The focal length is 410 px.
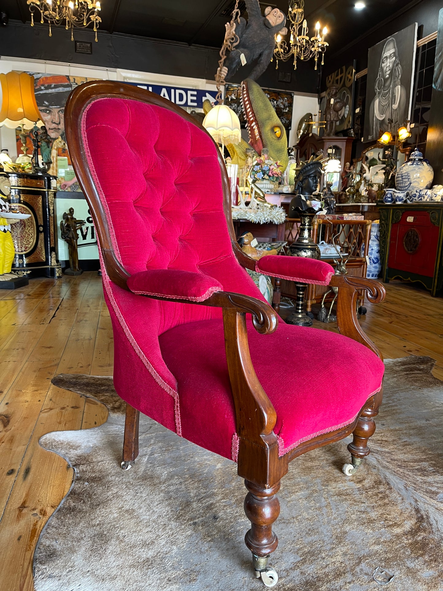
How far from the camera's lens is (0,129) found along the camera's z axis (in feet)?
21.5

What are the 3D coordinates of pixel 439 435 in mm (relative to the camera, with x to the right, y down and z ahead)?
(836, 537, 1588)

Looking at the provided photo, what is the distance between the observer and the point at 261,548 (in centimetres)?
87

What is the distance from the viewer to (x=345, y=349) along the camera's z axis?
40.9 inches

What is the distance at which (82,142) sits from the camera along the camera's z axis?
1093mm

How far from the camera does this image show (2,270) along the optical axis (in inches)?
163

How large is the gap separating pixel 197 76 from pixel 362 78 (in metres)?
2.84

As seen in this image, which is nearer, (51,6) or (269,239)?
(269,239)

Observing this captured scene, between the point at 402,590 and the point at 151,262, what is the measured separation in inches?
40.0

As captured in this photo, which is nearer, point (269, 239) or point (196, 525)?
point (196, 525)

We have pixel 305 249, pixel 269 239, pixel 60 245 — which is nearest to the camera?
pixel 305 249

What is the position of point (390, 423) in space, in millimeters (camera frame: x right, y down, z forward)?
(680, 515, 1670)

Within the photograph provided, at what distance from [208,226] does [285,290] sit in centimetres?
199

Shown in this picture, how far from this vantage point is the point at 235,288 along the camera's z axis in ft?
4.57

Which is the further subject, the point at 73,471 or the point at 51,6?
the point at 51,6

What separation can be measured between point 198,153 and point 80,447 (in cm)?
110

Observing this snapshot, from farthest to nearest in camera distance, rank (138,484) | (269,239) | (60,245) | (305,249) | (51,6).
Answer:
(60,245) → (51,6) → (269,239) → (305,249) → (138,484)

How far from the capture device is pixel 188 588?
90 centimetres

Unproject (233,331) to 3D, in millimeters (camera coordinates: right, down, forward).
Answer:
(25, 72, 836)

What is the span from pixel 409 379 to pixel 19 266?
4.01 meters

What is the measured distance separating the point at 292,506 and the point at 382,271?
463 cm

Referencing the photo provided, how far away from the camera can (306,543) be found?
1.04 meters

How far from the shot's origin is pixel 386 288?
473 cm
